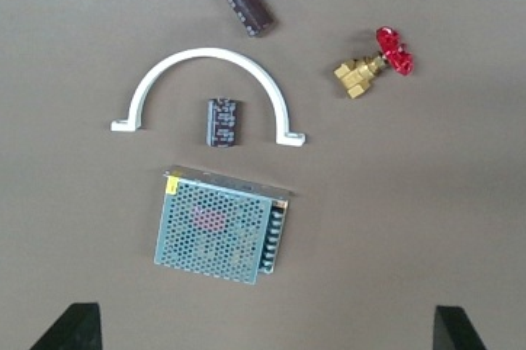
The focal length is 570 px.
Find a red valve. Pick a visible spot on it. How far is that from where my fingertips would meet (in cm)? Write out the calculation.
Where the fingertips would meet: pixel (267, 336), depth ≈ 16.4 cm
Red valve: pixel (395, 53), depth ≈ 53.1 cm
Forward = object depth − fingertip depth = 53.1 − 16.4 = 36.7 cm
Right of the fingertips ≈ 9.8 cm
Down from the fingertips ≈ -12.9 cm
Straight-line distance = √(forward² + right² + down²) = √(36.7² + 9.8² + (-12.9)²) = 40.1 cm
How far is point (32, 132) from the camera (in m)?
0.61
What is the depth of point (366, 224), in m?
0.61
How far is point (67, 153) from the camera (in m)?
0.61
